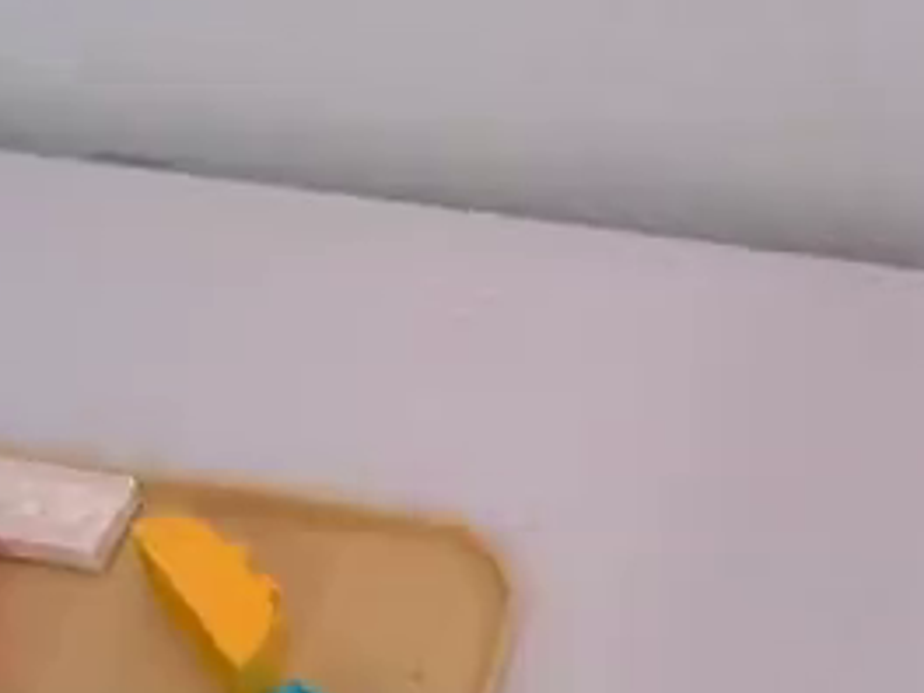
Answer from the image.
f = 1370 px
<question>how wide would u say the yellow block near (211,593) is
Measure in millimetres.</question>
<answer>Approximately 24 mm.</answer>
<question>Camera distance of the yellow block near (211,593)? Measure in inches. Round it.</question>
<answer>I'd estimate 15 in.</answer>
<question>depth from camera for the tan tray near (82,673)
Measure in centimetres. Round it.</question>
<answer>Roughly 40 cm from the viewpoint.</answer>
